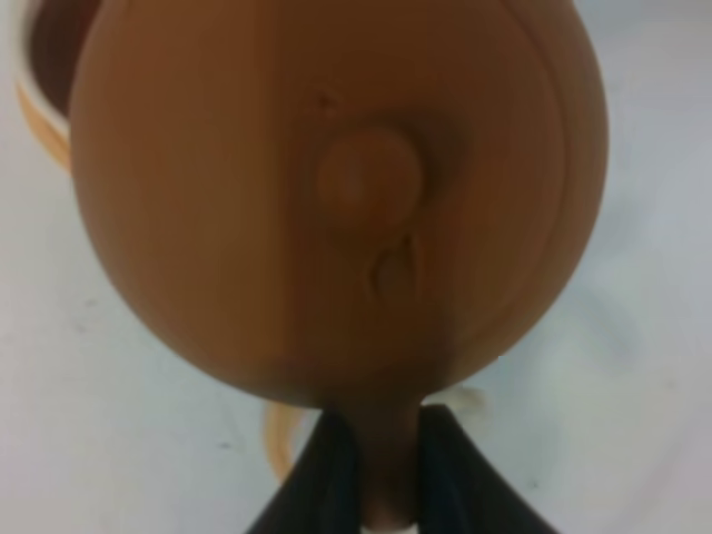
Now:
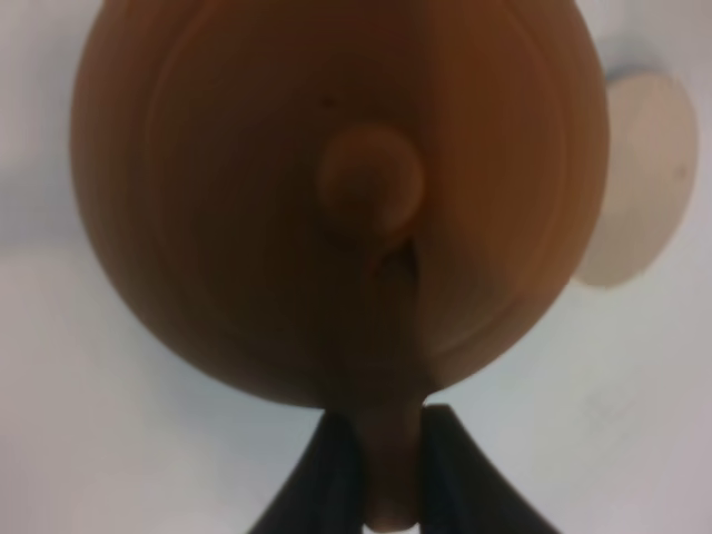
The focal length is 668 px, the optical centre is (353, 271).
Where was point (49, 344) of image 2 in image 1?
out of view
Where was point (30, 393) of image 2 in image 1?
out of view
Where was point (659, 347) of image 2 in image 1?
out of view
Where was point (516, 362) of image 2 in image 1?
out of view
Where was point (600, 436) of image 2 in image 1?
out of view
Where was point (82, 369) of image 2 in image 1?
out of view
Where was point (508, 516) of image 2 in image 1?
on the gripper
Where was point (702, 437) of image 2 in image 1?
out of view
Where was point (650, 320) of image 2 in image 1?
out of view
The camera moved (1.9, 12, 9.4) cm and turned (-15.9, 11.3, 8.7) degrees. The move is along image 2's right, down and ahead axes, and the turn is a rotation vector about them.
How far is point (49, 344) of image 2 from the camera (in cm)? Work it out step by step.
In image 1: out of view, so can't triangulate
Depth by eye ~ 22.9 cm
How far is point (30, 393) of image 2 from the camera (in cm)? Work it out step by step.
In image 1: out of view, so can't triangulate
Depth by eye ~ 23.0 cm
